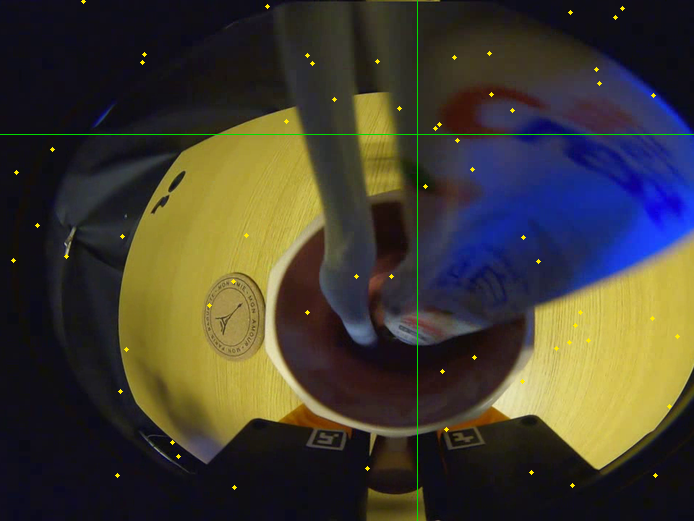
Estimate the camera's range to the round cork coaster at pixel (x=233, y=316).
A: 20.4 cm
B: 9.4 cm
A
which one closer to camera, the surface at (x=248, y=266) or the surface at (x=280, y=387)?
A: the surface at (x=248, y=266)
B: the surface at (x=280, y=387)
B
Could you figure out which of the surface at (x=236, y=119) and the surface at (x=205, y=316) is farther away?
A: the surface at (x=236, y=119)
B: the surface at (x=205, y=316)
A
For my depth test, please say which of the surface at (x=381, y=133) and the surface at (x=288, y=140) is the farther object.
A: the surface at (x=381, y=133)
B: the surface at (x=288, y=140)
B
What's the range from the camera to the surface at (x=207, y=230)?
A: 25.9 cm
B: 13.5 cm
A
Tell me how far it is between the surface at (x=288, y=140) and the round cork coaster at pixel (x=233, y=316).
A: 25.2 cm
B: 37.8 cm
A
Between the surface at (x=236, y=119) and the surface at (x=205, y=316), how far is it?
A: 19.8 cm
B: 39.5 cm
B
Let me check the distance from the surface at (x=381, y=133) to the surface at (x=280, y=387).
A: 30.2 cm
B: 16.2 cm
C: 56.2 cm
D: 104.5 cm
A
